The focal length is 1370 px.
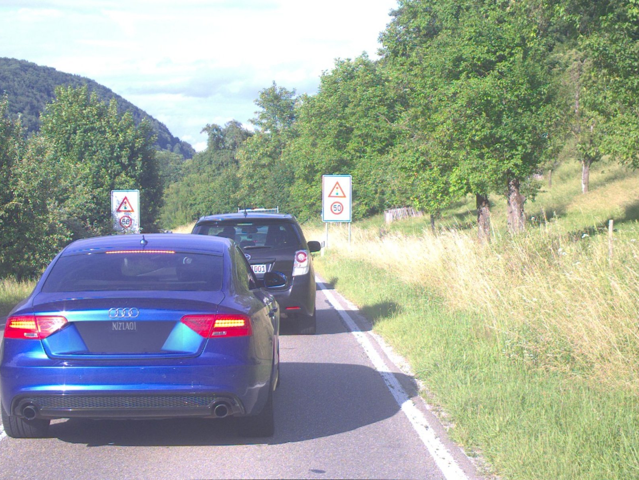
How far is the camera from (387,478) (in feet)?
26.7

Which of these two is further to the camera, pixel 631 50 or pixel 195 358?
pixel 631 50

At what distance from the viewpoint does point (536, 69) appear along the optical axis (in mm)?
31177

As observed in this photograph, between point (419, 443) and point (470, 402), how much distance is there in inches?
47.3

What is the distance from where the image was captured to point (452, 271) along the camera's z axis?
80.0 ft

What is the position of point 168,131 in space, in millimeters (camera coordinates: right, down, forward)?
(-7640, -5456, 69293)

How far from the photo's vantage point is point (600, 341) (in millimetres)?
12255

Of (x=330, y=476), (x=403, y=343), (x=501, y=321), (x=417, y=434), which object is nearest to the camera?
(x=330, y=476)

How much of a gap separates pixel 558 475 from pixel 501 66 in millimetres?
26053

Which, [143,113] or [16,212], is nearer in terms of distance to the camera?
[16,212]

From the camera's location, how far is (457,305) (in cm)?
1949

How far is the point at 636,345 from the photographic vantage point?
11.6 meters

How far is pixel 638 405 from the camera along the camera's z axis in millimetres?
9391

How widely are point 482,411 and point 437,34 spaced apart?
28.4 m

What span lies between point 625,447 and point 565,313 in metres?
5.27

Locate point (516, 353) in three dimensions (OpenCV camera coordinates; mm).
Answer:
(1785, 1020, 12435)

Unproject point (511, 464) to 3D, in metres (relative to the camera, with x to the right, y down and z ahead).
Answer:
(1.15, 1.33, 8.22)

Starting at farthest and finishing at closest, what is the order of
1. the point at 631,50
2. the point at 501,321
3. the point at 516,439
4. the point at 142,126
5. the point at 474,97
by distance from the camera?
the point at 142,126, the point at 474,97, the point at 631,50, the point at 501,321, the point at 516,439

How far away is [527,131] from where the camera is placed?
104ft

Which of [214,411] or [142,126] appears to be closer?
[214,411]

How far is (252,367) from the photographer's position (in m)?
8.42

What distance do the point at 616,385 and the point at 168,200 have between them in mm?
60829

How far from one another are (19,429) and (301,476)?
2.05 metres
